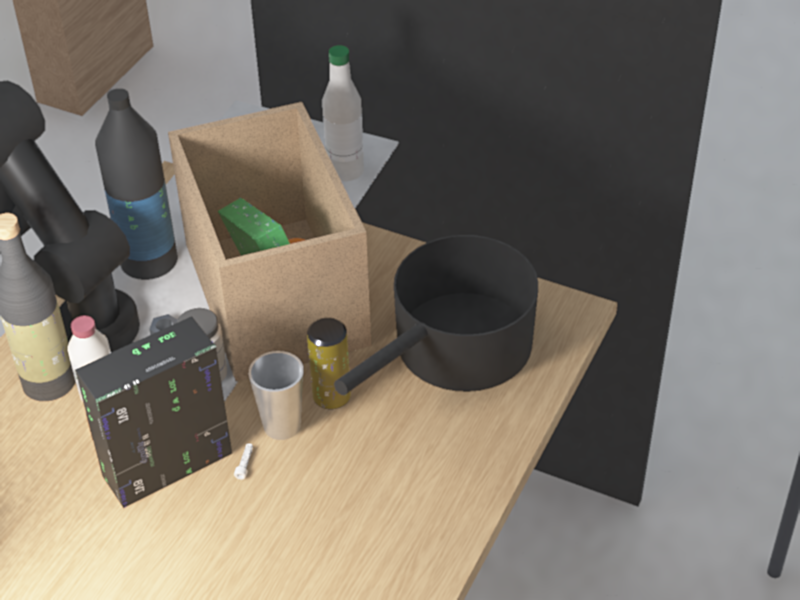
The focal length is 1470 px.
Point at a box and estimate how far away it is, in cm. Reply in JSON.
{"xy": [156, 410], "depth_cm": 182.4}
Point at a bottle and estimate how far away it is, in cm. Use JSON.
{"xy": [136, 188], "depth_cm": 207.6}
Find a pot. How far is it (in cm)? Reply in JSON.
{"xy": [459, 303], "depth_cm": 215.2}
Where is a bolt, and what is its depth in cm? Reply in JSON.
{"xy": [244, 463], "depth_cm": 193.8}
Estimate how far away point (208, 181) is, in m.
2.170
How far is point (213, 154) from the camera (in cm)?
213.9
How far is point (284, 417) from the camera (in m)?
1.941
